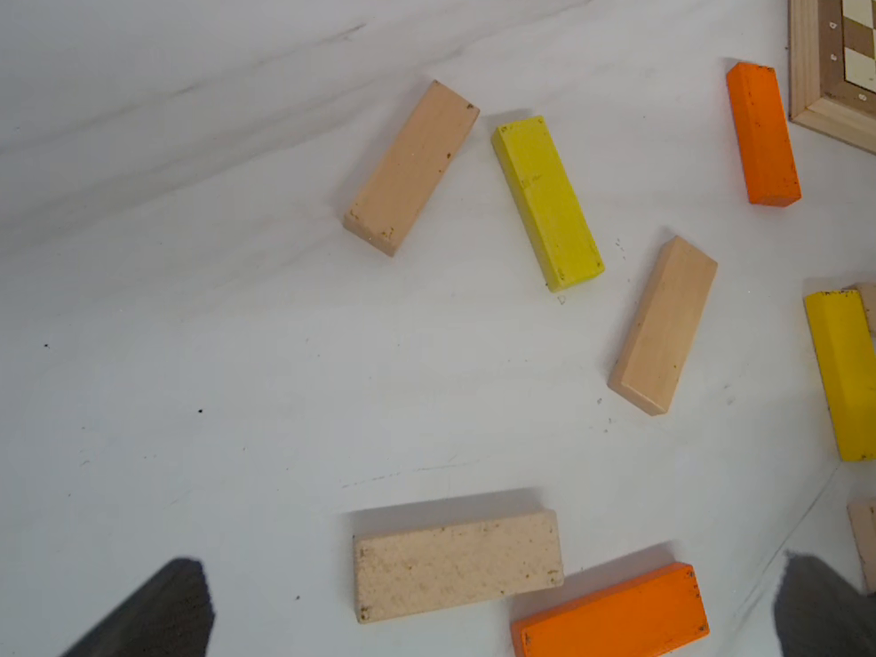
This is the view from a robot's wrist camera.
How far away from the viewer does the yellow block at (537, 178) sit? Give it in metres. approximately 0.318 metres
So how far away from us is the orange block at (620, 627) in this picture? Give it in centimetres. approximately 26.2 centimetres
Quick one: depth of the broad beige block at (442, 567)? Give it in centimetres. approximately 24.9 centimetres
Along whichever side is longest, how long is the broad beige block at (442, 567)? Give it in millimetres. approximately 87 millimetres
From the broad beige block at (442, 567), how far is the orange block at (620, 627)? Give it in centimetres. approximately 8.4 centimetres
